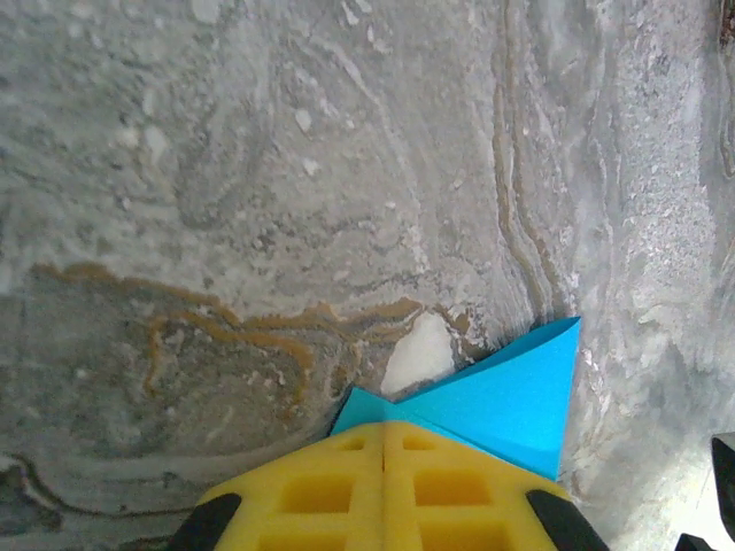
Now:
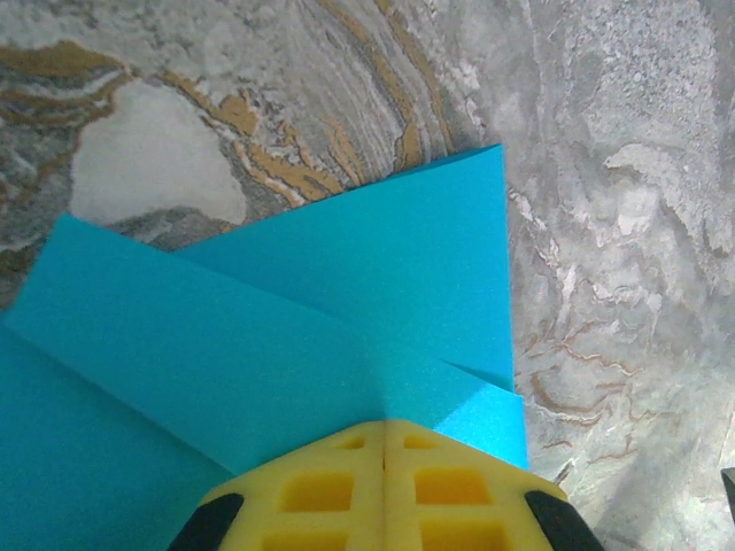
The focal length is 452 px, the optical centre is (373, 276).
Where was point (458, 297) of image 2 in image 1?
[546, 424]
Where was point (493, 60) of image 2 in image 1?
[588, 268]
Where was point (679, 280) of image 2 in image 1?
[673, 396]
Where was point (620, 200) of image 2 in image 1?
[644, 344]
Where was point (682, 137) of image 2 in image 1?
[688, 295]
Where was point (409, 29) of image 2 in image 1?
[550, 259]
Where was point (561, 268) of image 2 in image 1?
[602, 395]
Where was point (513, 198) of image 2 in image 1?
[583, 352]
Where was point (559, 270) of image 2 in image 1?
[601, 397]
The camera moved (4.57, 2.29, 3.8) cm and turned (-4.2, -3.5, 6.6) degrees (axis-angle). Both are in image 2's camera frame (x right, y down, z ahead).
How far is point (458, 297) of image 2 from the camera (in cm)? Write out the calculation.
Match in image 1: (546, 424)
Lens distortion: small
Without the rotation = (546, 424) rotated by (4.2, 3.5, -6.6) degrees = (589, 369)
Parallax in x = 589 - 458 = 131 px
Pixels from centre = 589 - 373 = 216 px
Depth = (focal length * move right - pixels from centre * move ahead) / parallax = (452 * 4.57 - 216 * 3.8) / 131 = (2065.64 - 820.8) / 131 = 1244.84 / 131 = 9.5 cm
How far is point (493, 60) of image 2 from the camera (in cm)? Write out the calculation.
Match in image 1: (588, 268)
Lens distortion: small
Without the rotation = (588, 268) rotated by (4.2, 3.5, -6.6) degrees = (620, 207)
Parallax in y = 207 - 60 = 147 px
Pixels from centre = 207 - 276 = -69 px
Depth = (focal length * move down - pixels from centre * move ahead) / parallax = (452 * 2.29 - (-69) * 3.8) / 147 = (1035.08 - (-262.2)) / 147 = 1297.28 / 147 = 8.8 cm
